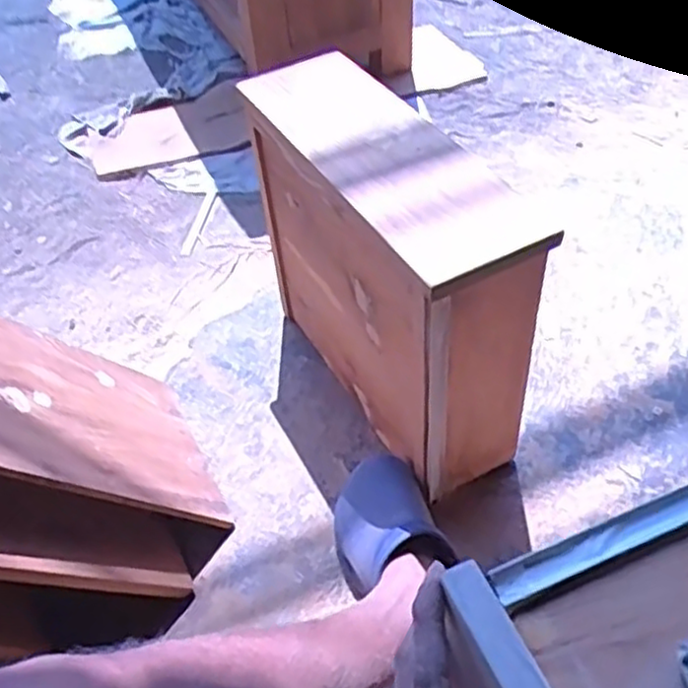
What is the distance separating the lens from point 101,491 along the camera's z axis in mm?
731

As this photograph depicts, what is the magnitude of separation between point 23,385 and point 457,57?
1.364m

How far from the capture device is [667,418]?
36.31 inches

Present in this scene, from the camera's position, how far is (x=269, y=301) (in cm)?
111.0

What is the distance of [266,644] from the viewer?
554 millimetres

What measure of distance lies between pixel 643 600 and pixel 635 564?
0.019 m

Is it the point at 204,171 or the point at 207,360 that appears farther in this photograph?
the point at 204,171

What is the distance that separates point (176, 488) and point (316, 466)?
0.177m

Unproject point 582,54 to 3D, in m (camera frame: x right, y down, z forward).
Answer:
(0.549, -0.668, 1.701)

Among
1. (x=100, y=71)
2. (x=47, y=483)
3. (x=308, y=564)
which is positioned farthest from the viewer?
(x=100, y=71)

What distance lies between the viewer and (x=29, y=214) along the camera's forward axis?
142.4cm

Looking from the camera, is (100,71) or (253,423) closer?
(253,423)

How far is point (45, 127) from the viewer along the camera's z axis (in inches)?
63.80

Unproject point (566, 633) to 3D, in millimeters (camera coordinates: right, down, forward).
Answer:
(107, 139, 353)

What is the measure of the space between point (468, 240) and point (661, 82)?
123.1 centimetres

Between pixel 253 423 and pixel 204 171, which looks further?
pixel 204 171

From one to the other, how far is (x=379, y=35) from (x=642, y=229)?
0.785m

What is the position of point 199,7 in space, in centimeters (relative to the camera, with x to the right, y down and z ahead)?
(-37.2, -86.8, 190.1)

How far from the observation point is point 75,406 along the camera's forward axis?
2.627 feet

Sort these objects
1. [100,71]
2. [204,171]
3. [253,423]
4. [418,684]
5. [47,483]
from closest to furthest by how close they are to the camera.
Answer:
[418,684] → [47,483] → [253,423] → [204,171] → [100,71]

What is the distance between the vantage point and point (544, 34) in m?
1.767

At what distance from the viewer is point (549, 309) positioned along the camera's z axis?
41.60 inches

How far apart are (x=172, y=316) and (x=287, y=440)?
365 millimetres
